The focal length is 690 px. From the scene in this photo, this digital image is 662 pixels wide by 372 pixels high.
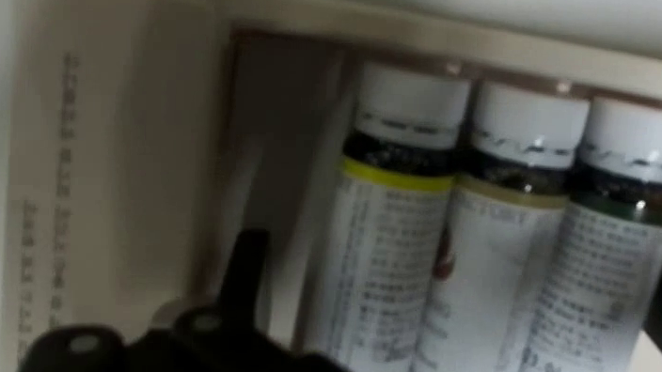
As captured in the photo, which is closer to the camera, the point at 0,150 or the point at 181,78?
the point at 181,78

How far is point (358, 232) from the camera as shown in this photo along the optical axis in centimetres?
13.9

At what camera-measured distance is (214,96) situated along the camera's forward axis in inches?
4.88

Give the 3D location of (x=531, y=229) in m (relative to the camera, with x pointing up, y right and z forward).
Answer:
(-0.009, 0.040, 0.138)

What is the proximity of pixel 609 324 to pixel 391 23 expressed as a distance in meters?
0.08

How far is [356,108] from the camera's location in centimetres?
14.0

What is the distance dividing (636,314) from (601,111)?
0.04 metres

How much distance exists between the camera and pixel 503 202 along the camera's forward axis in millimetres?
138

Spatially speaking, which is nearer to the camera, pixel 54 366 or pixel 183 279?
pixel 54 366

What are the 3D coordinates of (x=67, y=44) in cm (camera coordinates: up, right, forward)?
(2.4, -4.5, 11.8)

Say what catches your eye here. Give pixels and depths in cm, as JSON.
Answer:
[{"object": "light-wood tray", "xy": [542, 58], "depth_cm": 12.9}]

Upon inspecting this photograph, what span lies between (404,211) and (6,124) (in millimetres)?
87

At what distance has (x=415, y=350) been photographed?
14.9cm

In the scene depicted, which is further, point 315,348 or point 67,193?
point 315,348

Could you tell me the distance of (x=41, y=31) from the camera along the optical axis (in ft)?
0.38

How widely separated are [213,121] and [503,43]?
5.6 cm

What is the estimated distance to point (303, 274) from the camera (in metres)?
0.16

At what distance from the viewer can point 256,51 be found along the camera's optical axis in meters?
0.15
